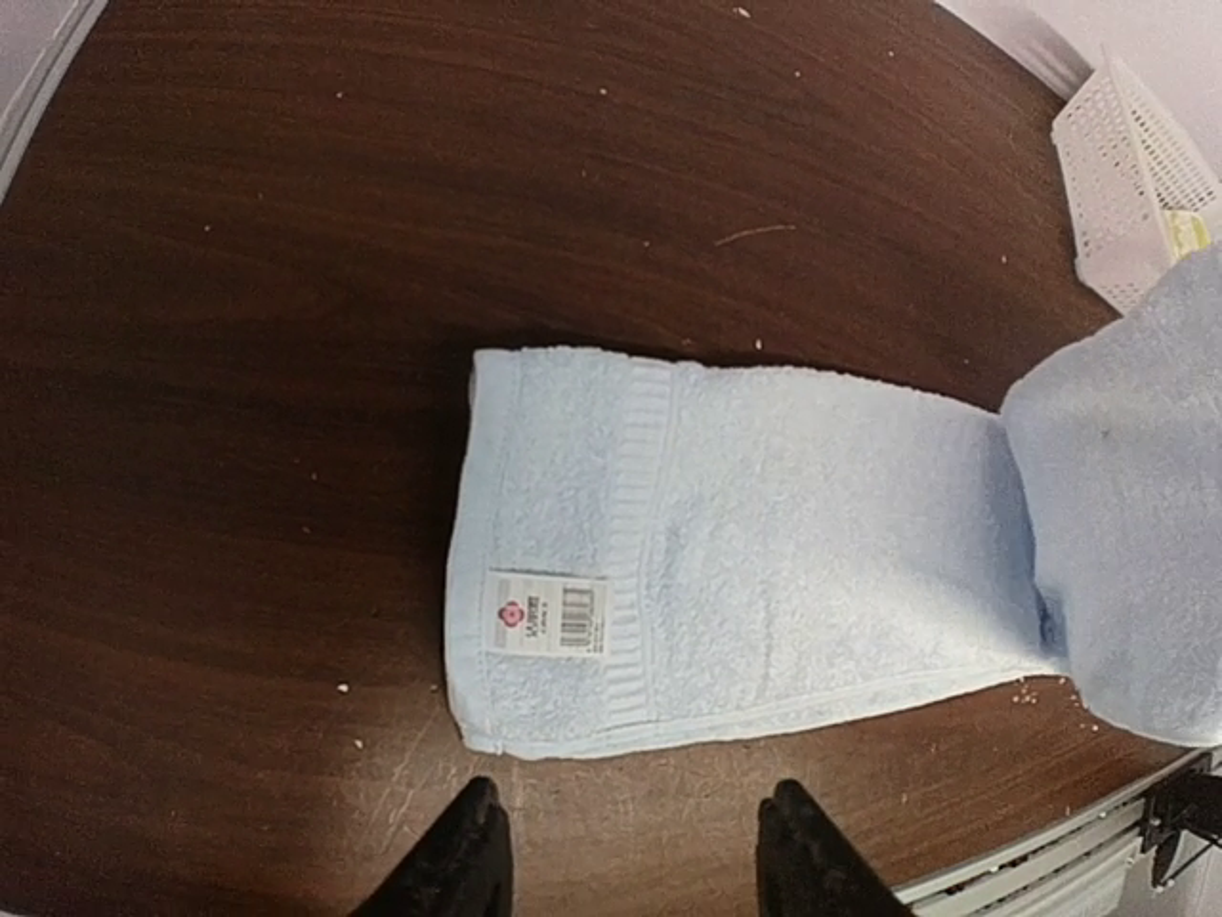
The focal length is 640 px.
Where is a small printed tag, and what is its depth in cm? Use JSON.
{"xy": [541, 616], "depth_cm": 23.5}
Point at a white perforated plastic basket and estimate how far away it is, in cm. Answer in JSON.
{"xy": [1142, 191], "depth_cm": 35.4}
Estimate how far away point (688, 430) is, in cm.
26.2
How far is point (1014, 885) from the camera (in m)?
0.338
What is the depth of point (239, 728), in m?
0.198
